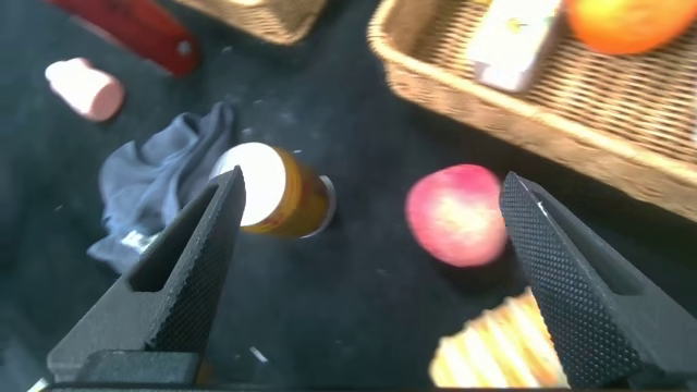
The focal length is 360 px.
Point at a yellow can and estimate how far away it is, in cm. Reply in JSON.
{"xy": [291, 195], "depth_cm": 24.5}
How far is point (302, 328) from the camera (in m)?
0.31
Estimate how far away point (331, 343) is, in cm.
29.6
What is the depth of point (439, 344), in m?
0.27
